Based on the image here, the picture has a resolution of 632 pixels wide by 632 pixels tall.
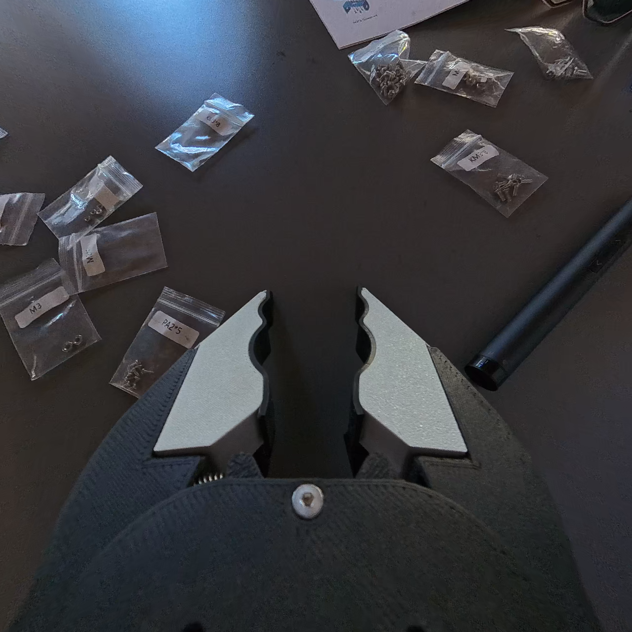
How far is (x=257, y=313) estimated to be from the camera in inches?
4.41

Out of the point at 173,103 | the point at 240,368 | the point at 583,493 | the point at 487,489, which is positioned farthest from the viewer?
the point at 173,103

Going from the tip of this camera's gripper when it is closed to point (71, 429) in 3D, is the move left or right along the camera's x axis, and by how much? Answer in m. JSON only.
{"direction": "left", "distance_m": 0.125}

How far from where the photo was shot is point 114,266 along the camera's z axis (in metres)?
0.16

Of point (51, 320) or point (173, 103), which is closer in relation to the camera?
point (51, 320)

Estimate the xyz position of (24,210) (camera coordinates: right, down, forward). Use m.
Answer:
(-0.194, -0.070, 0.177)

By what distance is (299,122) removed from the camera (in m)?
0.19

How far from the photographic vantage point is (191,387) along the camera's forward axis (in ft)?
0.26

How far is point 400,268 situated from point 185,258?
131mm

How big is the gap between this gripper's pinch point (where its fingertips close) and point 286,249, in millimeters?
33

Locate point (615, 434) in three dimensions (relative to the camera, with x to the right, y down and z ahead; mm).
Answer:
(143, 56, 127)

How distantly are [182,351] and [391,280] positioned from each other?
12.4 centimetres

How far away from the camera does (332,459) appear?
0.420ft

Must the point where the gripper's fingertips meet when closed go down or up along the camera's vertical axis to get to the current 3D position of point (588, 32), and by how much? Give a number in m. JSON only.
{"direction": "up", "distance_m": 0.208}

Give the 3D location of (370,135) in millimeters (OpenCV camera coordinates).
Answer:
(38, -126, 185)

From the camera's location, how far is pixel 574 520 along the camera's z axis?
117mm

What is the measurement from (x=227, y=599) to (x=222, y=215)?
0.575ft

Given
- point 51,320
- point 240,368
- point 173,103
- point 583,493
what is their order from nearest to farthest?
point 240,368 < point 583,493 < point 51,320 < point 173,103

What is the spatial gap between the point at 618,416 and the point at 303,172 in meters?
0.22

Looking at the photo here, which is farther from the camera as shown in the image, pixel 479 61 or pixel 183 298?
pixel 479 61

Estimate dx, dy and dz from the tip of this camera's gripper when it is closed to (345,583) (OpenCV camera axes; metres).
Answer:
(0.005, 0.055, -0.112)

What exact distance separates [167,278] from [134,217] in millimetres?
53

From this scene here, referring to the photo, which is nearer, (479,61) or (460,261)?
(460,261)

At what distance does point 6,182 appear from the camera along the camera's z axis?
0.18m

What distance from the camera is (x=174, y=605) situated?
3.9cm

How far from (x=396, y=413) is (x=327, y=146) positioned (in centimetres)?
18.3

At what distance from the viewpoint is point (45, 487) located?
0.13 meters
